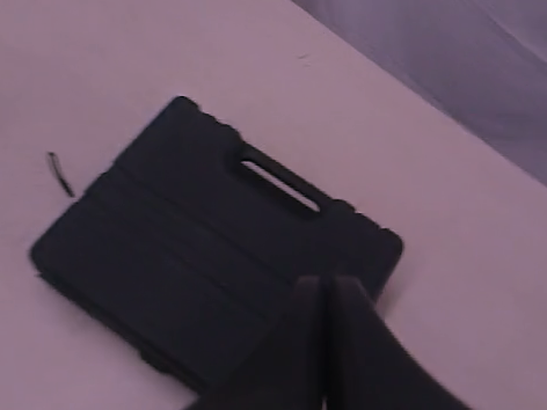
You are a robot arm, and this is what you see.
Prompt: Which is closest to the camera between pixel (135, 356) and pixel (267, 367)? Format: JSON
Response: {"answer": "pixel (267, 367)"}

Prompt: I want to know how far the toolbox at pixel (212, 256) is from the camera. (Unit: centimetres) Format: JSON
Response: {"answer_cm": 51.5}

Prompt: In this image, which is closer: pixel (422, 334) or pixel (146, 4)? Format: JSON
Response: {"answer": "pixel (422, 334)"}

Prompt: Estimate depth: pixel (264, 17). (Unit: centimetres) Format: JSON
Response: {"answer_cm": 79.0}

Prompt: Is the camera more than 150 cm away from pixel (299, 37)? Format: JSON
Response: {"answer": false}

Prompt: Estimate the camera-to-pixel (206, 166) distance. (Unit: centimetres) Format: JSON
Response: {"answer_cm": 54.9}

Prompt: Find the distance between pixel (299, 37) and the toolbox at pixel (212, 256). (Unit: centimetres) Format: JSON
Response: {"answer_cm": 39.7}

